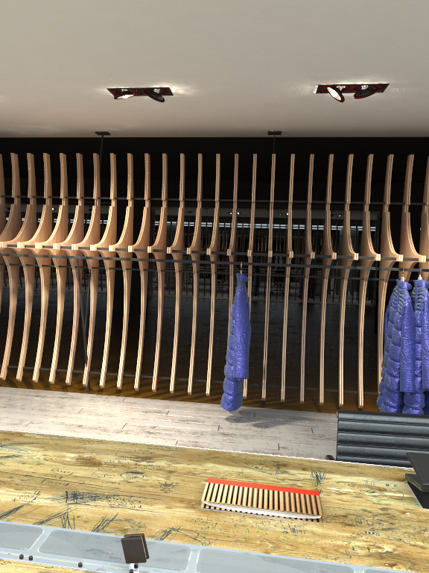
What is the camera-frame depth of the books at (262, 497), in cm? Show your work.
Opposite edges: (202, 494), (322, 508)
True span across the line of sight: about 38.5 cm
Span in the image = sqrt((322 - 202)^2 + (508 - 494)^2) = 121 px
Focal length: about 660 px
Depth = focal length * true span / span in the image = 660 * 38.5 / 121 = 210.0 cm
